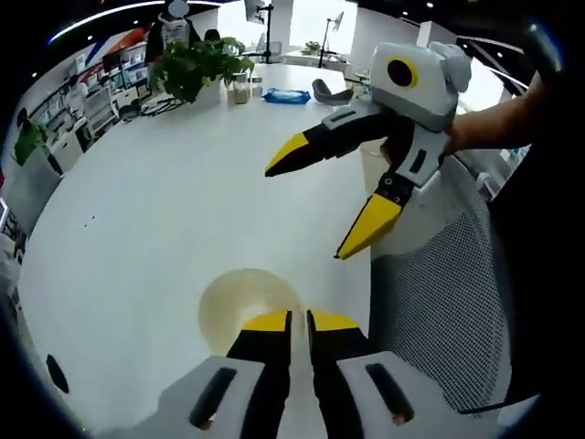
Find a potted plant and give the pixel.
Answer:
(196, 63)

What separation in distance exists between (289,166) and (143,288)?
0.904 feet

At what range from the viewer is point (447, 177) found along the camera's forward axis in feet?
0.72

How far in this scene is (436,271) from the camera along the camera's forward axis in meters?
0.22

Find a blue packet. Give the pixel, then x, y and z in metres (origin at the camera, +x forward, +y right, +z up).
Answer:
(286, 96), at (0.627, -0.039, 0.462)

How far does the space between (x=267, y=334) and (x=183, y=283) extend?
211 millimetres

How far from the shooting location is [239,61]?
0.49 meters

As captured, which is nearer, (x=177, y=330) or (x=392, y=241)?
(x=177, y=330)

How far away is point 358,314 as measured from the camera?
0.747ft

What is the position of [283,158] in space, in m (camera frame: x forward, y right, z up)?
(0.166, -0.012, 0.053)

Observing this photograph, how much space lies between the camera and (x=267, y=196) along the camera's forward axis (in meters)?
0.34

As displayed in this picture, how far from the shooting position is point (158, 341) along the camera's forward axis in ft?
0.56

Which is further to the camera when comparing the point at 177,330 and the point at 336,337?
the point at 177,330

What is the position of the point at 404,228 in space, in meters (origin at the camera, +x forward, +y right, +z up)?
(0.293, 0.183, -0.016)

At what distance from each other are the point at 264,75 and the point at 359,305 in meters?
1.33

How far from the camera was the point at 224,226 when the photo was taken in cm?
29.3

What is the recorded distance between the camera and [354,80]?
3508 millimetres

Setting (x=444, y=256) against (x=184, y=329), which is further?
(x=444, y=256)

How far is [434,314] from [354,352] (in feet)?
0.71

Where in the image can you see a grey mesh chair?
(448, 301)
